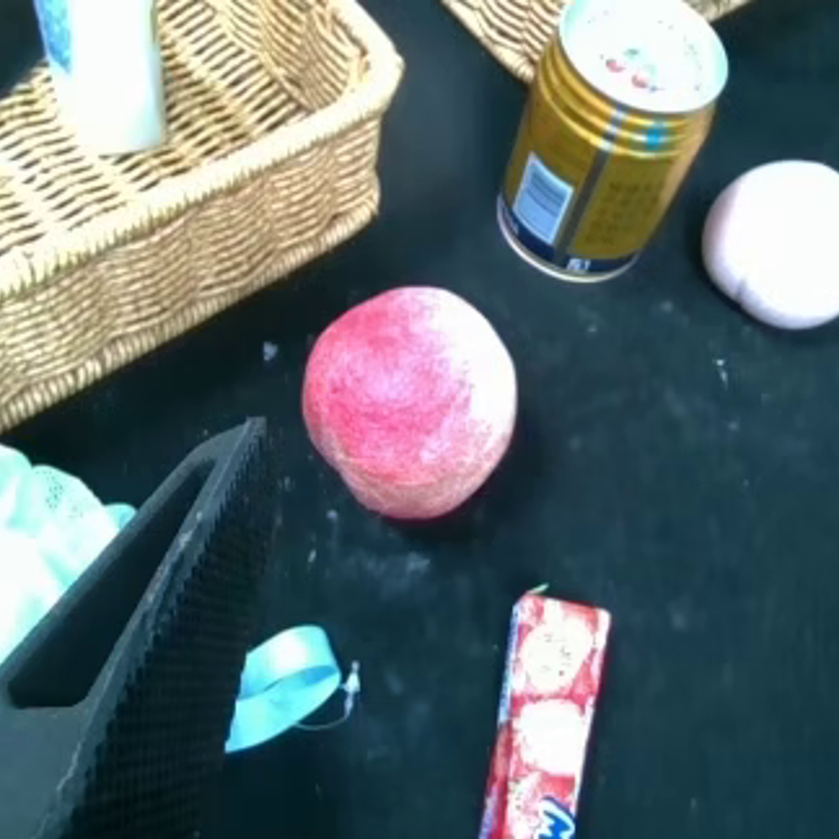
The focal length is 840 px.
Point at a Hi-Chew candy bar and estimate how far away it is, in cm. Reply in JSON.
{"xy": [560, 630], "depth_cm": 26.6}
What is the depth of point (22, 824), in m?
0.06
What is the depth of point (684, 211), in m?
0.38
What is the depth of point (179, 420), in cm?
28.4
